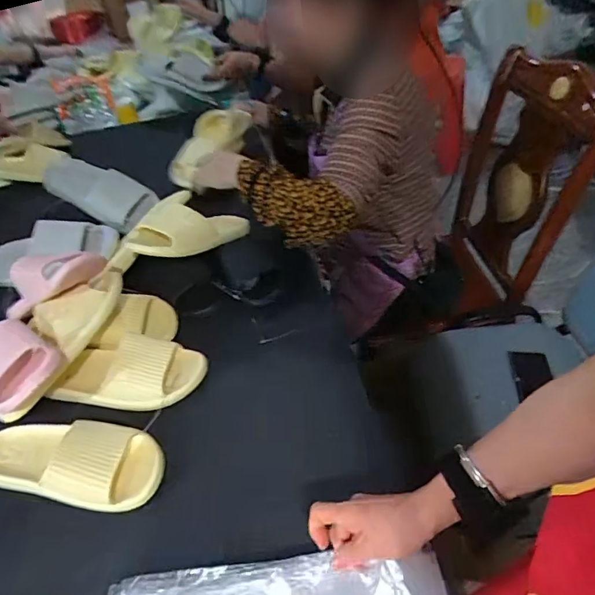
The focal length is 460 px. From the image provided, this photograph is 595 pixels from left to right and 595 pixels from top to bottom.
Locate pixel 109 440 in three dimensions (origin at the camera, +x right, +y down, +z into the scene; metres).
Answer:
(-0.238, 0.181, 0.584)

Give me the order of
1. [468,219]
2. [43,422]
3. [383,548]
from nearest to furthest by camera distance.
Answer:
[383,548], [43,422], [468,219]

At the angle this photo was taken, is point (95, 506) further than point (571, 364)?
No

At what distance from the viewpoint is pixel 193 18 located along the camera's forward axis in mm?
1992

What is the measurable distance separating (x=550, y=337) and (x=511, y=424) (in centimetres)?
83.7

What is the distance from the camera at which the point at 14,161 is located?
128.5 cm

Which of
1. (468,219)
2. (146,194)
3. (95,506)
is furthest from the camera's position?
(468,219)

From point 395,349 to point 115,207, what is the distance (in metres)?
0.73

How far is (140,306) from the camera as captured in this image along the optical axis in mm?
752

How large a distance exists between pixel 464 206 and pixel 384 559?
115.1cm

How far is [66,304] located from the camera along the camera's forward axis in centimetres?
66.8

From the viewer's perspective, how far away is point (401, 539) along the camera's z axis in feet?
1.38

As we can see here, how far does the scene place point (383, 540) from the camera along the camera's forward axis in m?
0.42

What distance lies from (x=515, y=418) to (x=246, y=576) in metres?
0.30

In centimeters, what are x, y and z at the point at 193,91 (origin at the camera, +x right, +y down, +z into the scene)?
(-34.3, -67.8, 151.6)

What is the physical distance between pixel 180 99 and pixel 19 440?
1518mm

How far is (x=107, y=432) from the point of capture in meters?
0.59

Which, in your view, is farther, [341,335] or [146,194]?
[341,335]

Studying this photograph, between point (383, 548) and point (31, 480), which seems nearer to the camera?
point (383, 548)

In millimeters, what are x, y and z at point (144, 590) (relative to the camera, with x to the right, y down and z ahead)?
(-145, 279, 439)

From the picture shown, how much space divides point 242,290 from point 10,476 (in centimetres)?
41.6

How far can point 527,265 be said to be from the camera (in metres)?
1.12

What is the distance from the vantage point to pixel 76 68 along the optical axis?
7.531 ft
